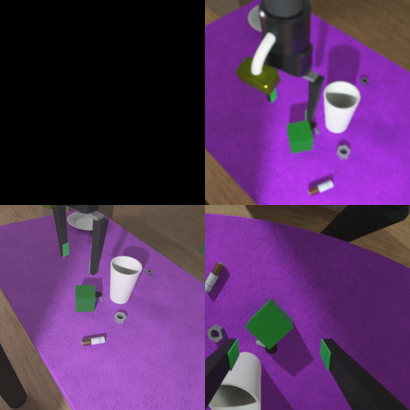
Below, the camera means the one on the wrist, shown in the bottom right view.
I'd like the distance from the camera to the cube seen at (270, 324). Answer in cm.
The camera is 22.1cm from the cube seen at (270, 324).
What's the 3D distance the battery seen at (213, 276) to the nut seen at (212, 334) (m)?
They're about 0.100m apart.
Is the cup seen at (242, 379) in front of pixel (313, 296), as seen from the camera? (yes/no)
yes
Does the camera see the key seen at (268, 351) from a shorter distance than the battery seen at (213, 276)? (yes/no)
no
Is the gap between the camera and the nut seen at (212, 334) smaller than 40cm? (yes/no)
yes
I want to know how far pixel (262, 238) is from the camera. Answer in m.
It's 0.240m away.
